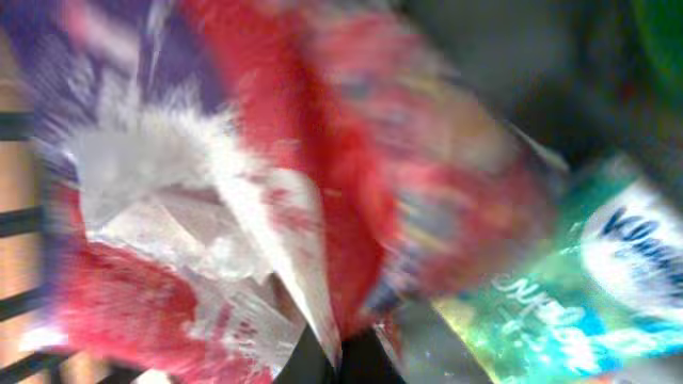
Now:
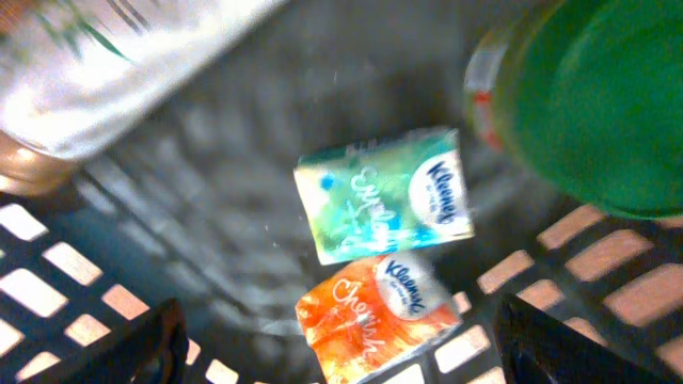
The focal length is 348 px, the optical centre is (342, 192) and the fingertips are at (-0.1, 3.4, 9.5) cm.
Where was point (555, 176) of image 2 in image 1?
out of view
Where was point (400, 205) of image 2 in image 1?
[583, 295]
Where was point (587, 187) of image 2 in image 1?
out of view
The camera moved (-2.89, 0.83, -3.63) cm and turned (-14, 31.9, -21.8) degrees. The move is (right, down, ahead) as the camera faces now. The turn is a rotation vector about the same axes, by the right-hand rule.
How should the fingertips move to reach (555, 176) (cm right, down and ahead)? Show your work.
Match in image 1: out of view, so can't triangulate
Depth ≈ 10.0 cm
Right of the camera = (x - centre x) * depth / focal length = (555 - 342) * 10.0 / 348 = 6.1 cm
Down from the camera = (y - centre y) * depth / focal length = (176 - 192) * 10.0 / 348 = -0.5 cm
From the fingertips = (right, down, depth) - fingertips = (6.1, -0.5, 10.0) - (-0.1, 3.4, 9.5) = (6.2, -3.9, 0.5) cm
If I closed now, would that point be between the fingertips? no
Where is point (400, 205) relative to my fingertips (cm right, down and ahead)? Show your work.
Match in image 1: (583, 295)
Lens distortion: small
Corrected for the turn = (583, 295) rotated by (14, -31.9, 21.8) degrees = (329, 231)
Parallax in x = 329 - 400 = -71 px
Pixels from centre = 329 - 342 = -13 px
Depth = (focal length * move right - pixels from centre * move ahead) / parallax = (348 * (-2.89) - (-13) * (-3.63)) / (-71) = (-1005.72 - 47.19) / (-71) = -1052.91 / (-71) = 14.8 cm
Right of the camera = (x - centre x) * depth / focal length = (400 - 342) * 14.8 / 348 = 2.5 cm
Down from the camera = (y - centre y) * depth / focal length = (205 - 192) * 14.8 / 348 = 0.6 cm
From the fingertips = (right, down, depth) - fingertips = (2.5, 0.6, 14.8) - (-0.1, 3.4, 9.5) = (2.6, -2.8, 5.3) cm
If I closed now, would that point be between the fingertips? no
